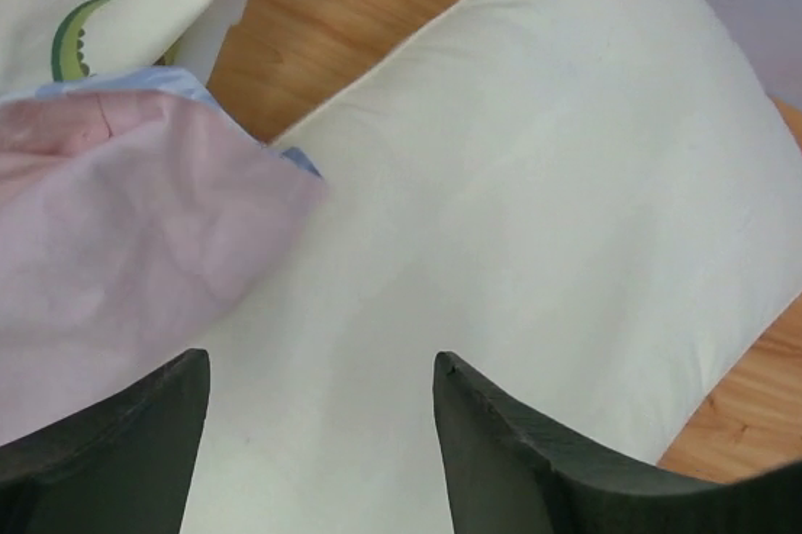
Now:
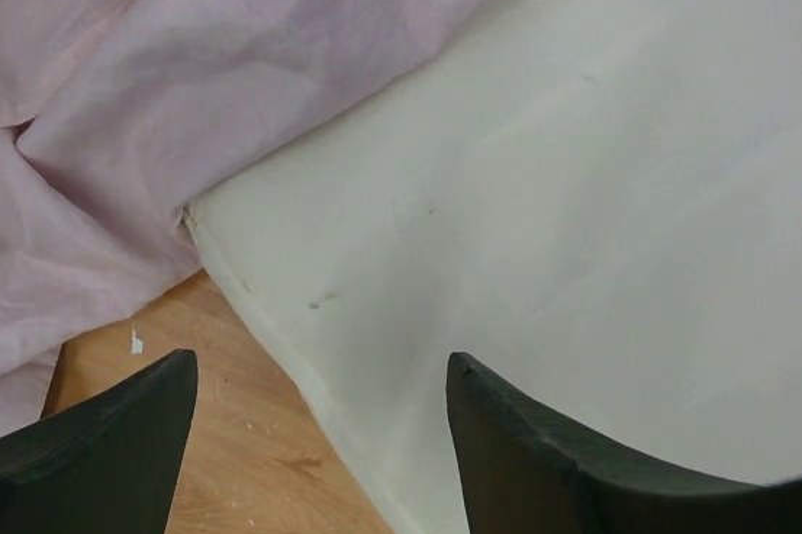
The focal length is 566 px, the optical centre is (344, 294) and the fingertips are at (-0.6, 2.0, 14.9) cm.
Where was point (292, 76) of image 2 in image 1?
[101, 354]
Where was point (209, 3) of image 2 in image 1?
[7, 308]
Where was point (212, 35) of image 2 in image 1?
[10, 331]
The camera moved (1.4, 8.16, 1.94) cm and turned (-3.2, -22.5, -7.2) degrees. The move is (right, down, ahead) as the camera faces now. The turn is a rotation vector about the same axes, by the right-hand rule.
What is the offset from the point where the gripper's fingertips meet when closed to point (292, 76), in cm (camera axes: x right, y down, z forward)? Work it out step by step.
Same point in image 1: (101, 354)
Lens distortion: small
Without the rotation = (101, 354) rotated by (3.2, 22.5, 7.2) degrees = (334, 303)
Parallax in y = 303 - 76 = 227 px
Pixels from centre = 303 - 294 = 9 px
Depth = (focal length · move down - pixels from centre · move ahead) / parallax = (566 · 8.16 - 9 · 1.94) / 227 = (4618.56 - 17.46) / 227 = 4601.1 / 227 = 20.3 cm
Right of the camera = (x - centre x) · depth / focal length = (292 - 344) · 20.3 / 566 = -1.9 cm
Down from the camera = (y - centre y) · depth / focal length = (76 - 294) · 20.3 / 566 = -7.8 cm
Offset = (right, down, depth) - fingertips = (-1.9, -7.8, 20.3) - (-0.6, 2.0, 14.9) = (-1.3, -9.8, 5.4) cm
Between the fingers? no
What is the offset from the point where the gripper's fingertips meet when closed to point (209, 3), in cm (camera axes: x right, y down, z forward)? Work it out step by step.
Same point in image 1: (7, 308)
Lens distortion: small
Without the rotation = (7, 308) rotated by (3.2, 22.5, 7.2) degrees = (264, 252)
Parallax in y = 252 - 3 = 249 px
Pixels from centre = 252 - 294 = -42 px
Depth = (focal length · move down - pixels from centre · move ahead) / parallax = (566 · 8.16 - (-42) · 1.94) / 249 = (4618.56 - (-81.48)) / 249 = 4700.04 / 249 = 18.9 cm
Right of the camera = (x - centre x) · depth / focal length = (209 - 344) · 18.9 / 566 = -4.5 cm
Down from the camera = (y - centre y) · depth / focal length = (3 - 294) · 18.9 / 566 = -9.7 cm
Offset = (right, down, depth) - fingertips = (-4.5, -9.7, 18.9) - (-0.6, 2.0, 14.9) = (-3.9, -11.7, 4.0) cm
Between the fingers? no
